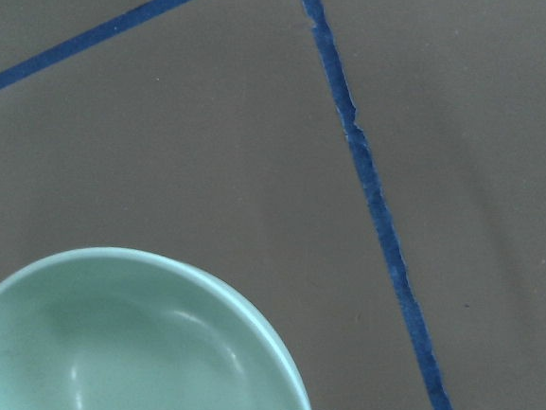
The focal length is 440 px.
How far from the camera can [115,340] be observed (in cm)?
20.0

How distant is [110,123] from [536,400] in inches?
11.11

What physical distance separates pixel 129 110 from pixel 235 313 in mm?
144

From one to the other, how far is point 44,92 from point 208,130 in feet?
0.376

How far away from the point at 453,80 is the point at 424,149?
0.037m

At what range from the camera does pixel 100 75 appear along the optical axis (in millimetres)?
268

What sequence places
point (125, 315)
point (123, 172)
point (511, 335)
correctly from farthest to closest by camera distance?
point (123, 172), point (511, 335), point (125, 315)

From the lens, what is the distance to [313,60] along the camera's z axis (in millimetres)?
238

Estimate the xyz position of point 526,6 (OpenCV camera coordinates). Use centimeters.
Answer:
(12.4, -9.7, 21.2)

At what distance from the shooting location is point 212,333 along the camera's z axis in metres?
0.203

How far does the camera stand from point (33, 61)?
279 millimetres

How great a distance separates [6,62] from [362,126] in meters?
0.233

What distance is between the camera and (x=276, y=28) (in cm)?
24.1

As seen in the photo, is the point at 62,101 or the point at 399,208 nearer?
the point at 399,208

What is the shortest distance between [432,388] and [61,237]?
241 mm

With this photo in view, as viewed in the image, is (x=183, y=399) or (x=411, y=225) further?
(x=411, y=225)

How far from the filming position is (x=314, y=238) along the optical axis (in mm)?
245

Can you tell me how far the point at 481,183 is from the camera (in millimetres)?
223

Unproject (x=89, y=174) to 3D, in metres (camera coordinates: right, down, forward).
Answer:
(-0.115, -0.019, 0.275)

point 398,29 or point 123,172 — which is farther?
point 123,172

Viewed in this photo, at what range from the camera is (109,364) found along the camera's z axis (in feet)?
0.659

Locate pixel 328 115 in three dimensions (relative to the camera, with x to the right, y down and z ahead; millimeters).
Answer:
(30, -48, 238)

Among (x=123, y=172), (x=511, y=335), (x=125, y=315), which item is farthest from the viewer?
(x=123, y=172)
